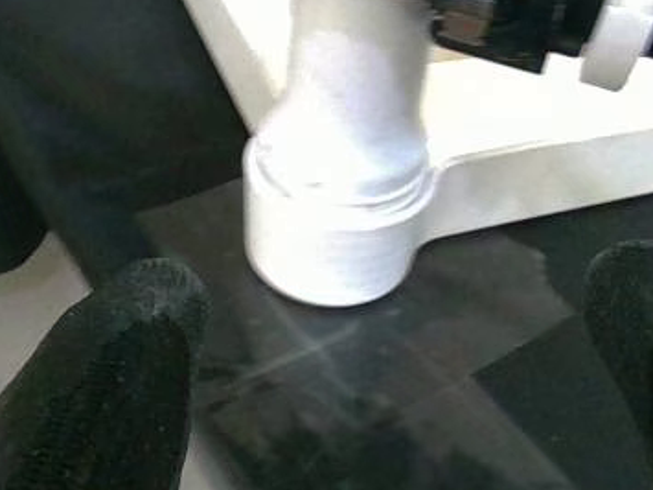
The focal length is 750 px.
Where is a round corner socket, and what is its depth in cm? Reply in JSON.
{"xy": [322, 253], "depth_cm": 20.6}
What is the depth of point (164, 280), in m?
0.091
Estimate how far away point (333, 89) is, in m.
0.183
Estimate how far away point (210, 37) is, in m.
0.299
